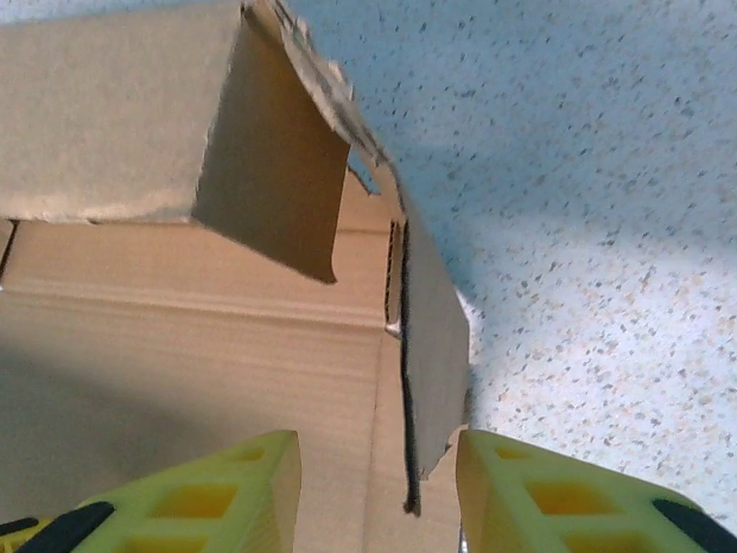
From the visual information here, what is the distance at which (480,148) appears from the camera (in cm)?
23.6

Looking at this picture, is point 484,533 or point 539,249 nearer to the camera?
point 484,533

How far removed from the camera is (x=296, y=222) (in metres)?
0.112

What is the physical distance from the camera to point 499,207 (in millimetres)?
231

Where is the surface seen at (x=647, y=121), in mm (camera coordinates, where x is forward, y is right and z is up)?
(217, 131, 73)

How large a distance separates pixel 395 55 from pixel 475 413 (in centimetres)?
19.3

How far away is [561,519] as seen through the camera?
0.058 metres

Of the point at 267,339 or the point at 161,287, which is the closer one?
the point at 267,339

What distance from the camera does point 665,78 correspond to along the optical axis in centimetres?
21.6

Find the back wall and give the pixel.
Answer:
(109,110)

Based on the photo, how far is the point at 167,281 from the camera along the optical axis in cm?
27.8

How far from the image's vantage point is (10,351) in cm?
30.6

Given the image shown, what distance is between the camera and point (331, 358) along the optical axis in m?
0.246

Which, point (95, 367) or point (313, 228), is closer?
point (313, 228)

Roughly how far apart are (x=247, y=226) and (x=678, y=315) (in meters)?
0.199

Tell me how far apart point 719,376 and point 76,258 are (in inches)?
14.17

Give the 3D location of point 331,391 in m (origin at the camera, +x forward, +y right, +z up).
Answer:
(0.244, -0.019, -0.060)

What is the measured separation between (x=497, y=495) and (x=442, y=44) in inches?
9.44
